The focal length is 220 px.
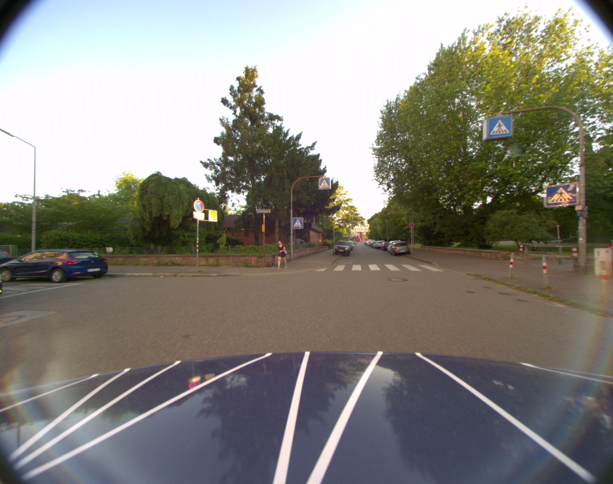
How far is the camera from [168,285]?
8843 mm

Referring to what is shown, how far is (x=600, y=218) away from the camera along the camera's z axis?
15511 mm

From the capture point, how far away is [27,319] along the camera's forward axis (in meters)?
5.09

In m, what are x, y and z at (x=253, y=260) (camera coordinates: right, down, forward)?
(-3.19, 0.96, 12.58)

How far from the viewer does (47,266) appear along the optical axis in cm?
910

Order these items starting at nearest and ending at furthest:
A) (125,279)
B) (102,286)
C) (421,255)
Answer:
(102,286) → (125,279) → (421,255)

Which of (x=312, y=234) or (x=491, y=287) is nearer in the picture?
(x=491, y=287)

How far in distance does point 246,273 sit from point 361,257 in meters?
14.5

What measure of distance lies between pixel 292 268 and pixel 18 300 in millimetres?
10509

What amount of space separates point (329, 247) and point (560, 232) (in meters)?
31.1

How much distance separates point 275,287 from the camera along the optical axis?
784cm

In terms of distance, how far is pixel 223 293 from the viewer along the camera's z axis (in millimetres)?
7093

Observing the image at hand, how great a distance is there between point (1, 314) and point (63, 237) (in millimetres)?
14461

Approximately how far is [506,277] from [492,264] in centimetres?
434

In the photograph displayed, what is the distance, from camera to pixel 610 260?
7035 millimetres

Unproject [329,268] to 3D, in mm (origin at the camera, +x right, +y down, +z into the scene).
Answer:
(1373, 1545, 13610)

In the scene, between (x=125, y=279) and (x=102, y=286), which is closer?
(x=102, y=286)

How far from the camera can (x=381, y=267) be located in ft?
44.0

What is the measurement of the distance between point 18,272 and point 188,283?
7.25 meters

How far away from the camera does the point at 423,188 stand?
21921 millimetres

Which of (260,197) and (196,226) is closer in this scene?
(196,226)

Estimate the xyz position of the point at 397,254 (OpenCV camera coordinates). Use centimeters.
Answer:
(1083, 117, 2593)

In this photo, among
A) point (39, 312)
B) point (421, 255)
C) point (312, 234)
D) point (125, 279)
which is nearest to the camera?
point (39, 312)
